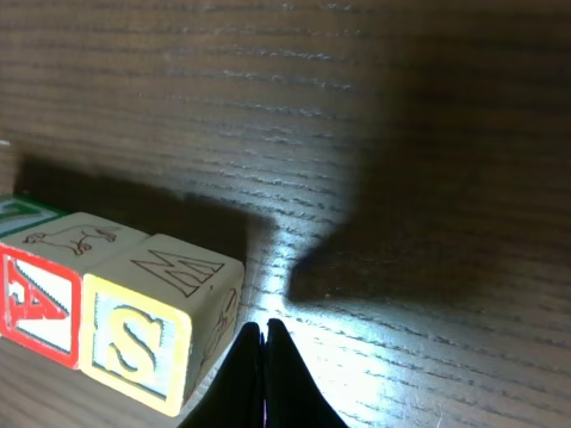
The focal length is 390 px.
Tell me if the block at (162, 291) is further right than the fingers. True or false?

False.

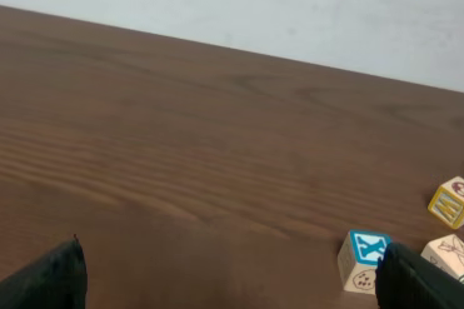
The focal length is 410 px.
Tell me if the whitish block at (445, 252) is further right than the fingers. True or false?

True.

